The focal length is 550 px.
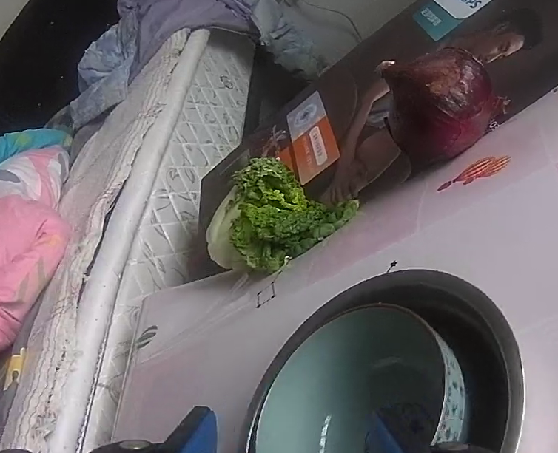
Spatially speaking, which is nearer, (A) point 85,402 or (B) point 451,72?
(B) point 451,72

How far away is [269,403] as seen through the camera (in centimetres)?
28.6

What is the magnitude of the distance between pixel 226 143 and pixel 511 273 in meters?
0.949

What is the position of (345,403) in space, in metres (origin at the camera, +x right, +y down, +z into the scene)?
(0.035, 0.093, 0.281)

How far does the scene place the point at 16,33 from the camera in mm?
1664

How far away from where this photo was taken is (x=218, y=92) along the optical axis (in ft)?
4.175

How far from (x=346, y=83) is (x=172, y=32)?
72.5cm

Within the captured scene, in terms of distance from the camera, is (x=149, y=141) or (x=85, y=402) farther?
(x=149, y=141)

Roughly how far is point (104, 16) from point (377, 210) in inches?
58.31

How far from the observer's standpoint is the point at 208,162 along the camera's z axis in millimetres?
1092

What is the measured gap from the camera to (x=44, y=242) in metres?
0.847

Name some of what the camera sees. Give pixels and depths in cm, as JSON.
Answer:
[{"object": "steel bowl", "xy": [499, 358], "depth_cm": 21.8}, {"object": "teal bowl", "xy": [341, 401], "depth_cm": 28.2}]

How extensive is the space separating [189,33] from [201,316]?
35.75 inches

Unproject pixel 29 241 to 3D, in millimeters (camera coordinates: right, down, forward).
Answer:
(-409, 16, 845)

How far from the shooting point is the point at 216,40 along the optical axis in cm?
140.4

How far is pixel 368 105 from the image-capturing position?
24.51 inches

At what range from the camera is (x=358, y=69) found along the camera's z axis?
0.692m

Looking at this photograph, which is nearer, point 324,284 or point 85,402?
point 324,284
